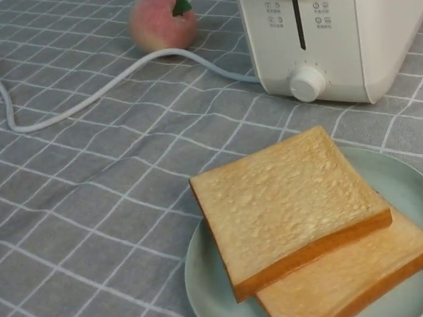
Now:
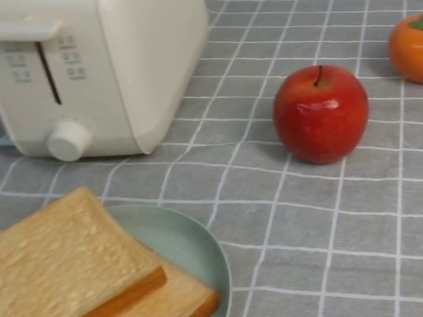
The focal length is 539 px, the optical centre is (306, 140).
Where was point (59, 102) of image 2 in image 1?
[304, 47]
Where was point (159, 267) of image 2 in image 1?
[387, 209]
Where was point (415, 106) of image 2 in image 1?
out of view
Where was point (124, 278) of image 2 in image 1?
[355, 214]
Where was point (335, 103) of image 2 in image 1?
out of view
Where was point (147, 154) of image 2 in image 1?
[372, 104]
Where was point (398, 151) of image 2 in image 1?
out of view
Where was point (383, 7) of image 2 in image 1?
out of view
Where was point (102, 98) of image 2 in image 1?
[343, 45]
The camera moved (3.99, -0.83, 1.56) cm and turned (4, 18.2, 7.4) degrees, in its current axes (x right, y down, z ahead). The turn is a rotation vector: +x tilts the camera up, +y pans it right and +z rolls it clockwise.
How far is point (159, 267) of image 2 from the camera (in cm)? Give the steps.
Same point in image 1: (387, 209)
Lens distortion: small
Corrected for the turn = (387, 209) rotated by (-4, -18.2, -7.4) degrees = (226, 248)
Parallax in x = 226 - 159 = 67 px
Pixels from centre = 226 - 306 = -80 px
Depth = (focal length * move right - pixels from centre * move ahead) / parallax = (539 * 3.99 - (-80) * 1.56) / 67 = (2150.61 - (-124.8)) / 67 = 2275.41 / 67 = 34.0 cm
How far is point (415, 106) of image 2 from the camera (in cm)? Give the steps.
Same point in image 1: out of view, so can't triangulate
Depth: about 51.2 cm
